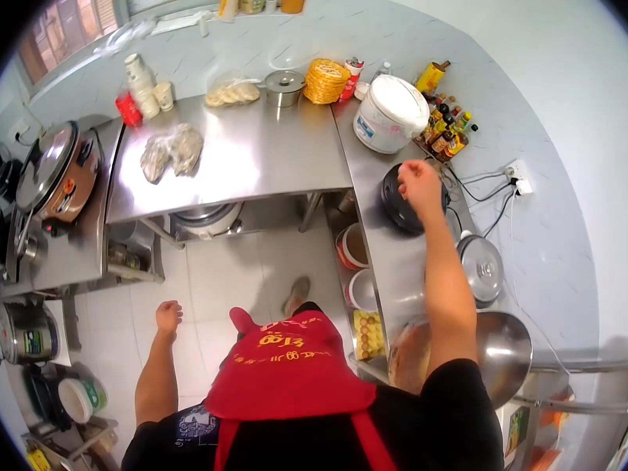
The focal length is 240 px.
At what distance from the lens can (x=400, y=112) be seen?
75.6 centimetres

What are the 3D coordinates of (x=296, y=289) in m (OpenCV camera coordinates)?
(-0.106, 0.325, 1.421)

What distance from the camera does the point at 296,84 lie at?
2.972 ft

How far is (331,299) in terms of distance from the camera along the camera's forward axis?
1.52 meters

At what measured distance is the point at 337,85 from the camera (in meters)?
0.87

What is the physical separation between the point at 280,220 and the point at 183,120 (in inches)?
54.18

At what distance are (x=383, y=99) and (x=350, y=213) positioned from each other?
82.8cm

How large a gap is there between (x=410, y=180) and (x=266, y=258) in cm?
124.7

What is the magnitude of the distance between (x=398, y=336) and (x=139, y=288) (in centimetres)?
157.3

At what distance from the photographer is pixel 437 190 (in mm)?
414

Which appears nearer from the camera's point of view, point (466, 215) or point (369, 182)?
point (369, 182)

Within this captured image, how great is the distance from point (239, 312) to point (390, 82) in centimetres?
101.0

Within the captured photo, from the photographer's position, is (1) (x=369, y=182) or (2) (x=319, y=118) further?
(2) (x=319, y=118)

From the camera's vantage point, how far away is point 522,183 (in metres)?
0.64

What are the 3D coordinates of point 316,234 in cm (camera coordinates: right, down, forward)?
(1.5, -0.8, 159.5)

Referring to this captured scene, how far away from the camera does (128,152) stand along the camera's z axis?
1014 millimetres

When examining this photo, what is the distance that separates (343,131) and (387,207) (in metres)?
0.40

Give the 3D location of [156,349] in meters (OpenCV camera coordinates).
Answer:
(-0.388, 0.267, 0.444)

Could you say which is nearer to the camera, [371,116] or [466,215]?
[371,116]

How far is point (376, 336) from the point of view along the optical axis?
1.28 metres

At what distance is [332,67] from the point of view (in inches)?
34.14
